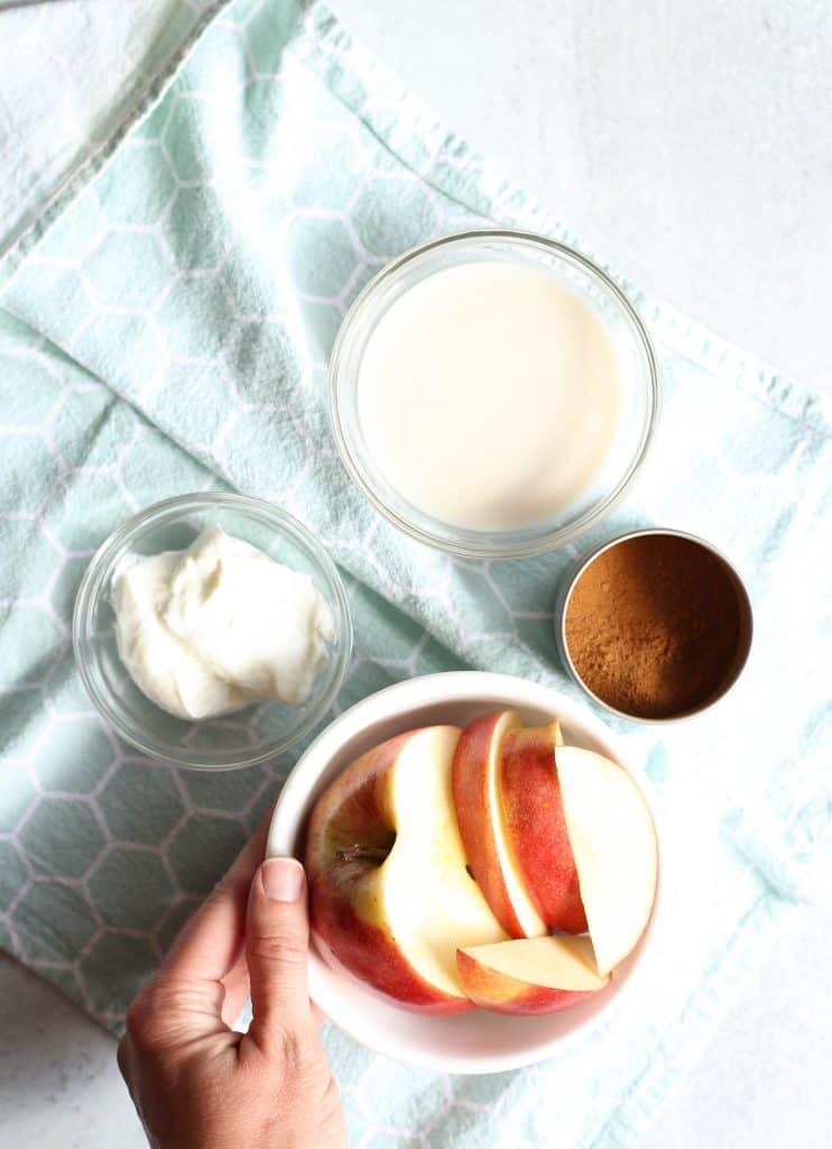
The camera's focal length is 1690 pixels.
[INFO] the round metal container @ (740,640) real width: 2.5 in
[INFO] the white ceramic bowl @ (359,999) real width: 4.7 in
[INFO] the glass bowl of milk @ (492,393) real width: 4.2 in
[INFO] camera-to-sliced apple @ (396,873) distance: 18.9 in
